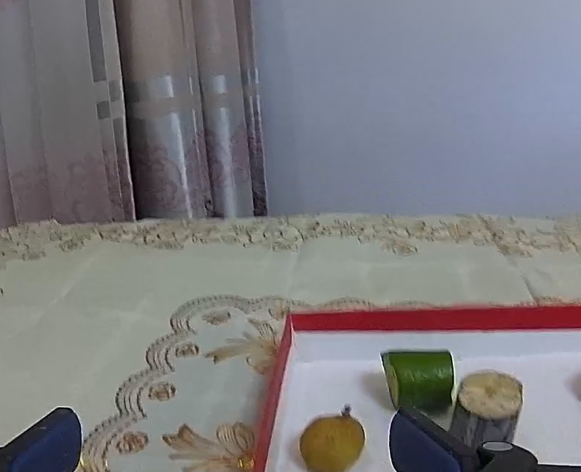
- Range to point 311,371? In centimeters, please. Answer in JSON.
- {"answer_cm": 33.5}
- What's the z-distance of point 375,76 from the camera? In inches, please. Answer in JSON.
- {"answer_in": 48.6}
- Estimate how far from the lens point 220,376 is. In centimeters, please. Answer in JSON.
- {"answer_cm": 33.7}
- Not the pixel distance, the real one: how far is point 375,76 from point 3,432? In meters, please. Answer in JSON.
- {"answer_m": 1.137}
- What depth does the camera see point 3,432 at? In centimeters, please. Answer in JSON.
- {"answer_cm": 27.5}
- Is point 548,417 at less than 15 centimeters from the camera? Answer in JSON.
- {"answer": false}
